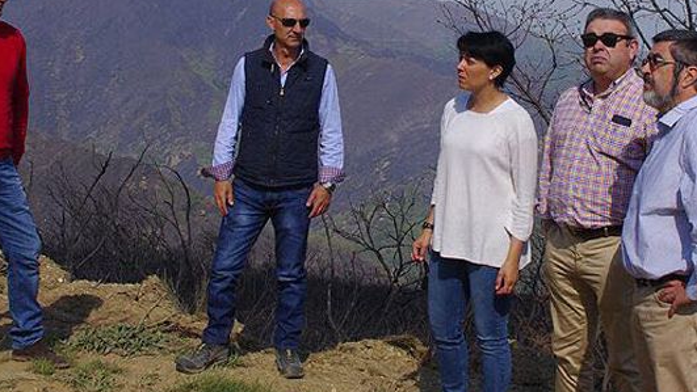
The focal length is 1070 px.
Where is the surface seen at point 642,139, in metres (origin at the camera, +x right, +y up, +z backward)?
(1.27, 0.24, -4.59)

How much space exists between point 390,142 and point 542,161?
4556 centimetres

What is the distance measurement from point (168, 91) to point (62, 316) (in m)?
67.9

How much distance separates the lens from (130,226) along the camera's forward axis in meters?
11.3

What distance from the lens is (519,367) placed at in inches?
280

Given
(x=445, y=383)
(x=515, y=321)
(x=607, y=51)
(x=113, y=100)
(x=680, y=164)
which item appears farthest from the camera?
(x=113, y=100)

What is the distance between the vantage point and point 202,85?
2966 inches

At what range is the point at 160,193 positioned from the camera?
45.6ft

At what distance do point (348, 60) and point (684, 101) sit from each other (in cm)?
6554

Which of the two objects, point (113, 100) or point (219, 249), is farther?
point (113, 100)

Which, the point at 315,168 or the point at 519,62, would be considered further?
the point at 519,62

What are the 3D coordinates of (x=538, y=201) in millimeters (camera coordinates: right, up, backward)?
(904, -24, -5069)

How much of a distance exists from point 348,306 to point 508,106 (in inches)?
187

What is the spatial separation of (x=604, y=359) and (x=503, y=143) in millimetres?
3223

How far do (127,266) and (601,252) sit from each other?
23.0 ft

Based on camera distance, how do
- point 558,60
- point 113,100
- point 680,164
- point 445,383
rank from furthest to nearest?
point 113,100 > point 558,60 > point 445,383 > point 680,164

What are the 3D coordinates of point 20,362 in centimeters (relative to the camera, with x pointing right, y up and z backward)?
(-185, -94, -624)

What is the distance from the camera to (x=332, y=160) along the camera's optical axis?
5.86m

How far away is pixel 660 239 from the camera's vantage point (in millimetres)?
3971

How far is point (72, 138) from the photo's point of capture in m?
66.2

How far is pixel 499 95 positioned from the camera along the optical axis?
198 inches

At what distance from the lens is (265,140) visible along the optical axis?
5.74m
